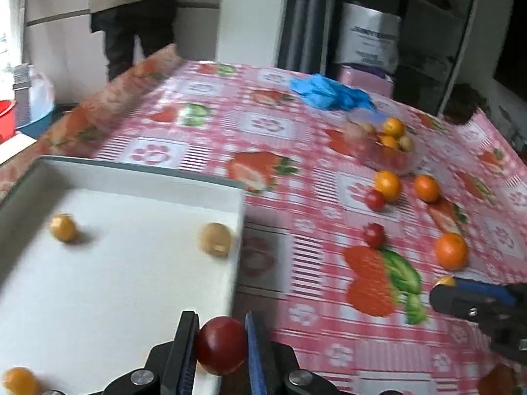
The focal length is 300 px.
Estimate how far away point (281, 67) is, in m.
1.213
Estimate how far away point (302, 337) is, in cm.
20.3
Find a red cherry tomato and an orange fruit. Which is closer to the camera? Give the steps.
Red cherry tomato: pixel (220, 341), depth ≈ 10.8 cm
Orange fruit: pixel (449, 246), depth ≈ 24.1 cm
Compare the depths: 10.8 < 24.1
Answer: red cherry tomato
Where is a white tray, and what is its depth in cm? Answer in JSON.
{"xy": [79, 314], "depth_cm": 19.4}
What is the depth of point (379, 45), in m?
1.031
